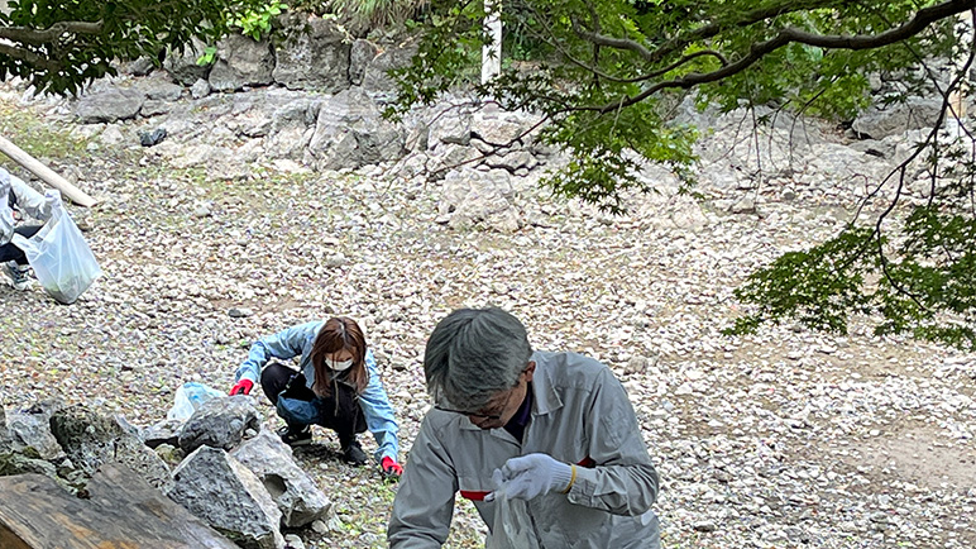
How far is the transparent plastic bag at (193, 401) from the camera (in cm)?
843.0
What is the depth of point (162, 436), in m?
7.621
